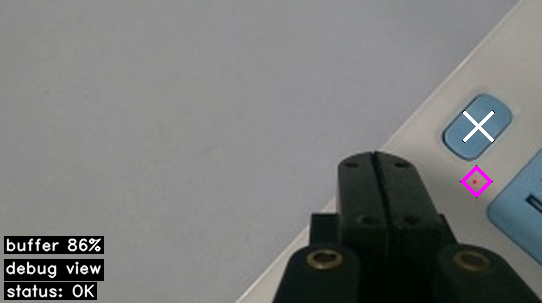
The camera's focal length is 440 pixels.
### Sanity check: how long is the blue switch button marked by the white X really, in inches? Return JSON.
{"value_in": 0.7}

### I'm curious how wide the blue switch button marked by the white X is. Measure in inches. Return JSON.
{"value_in": 0.5}

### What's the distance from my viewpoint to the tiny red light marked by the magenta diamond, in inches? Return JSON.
{"value_in": 4.4}

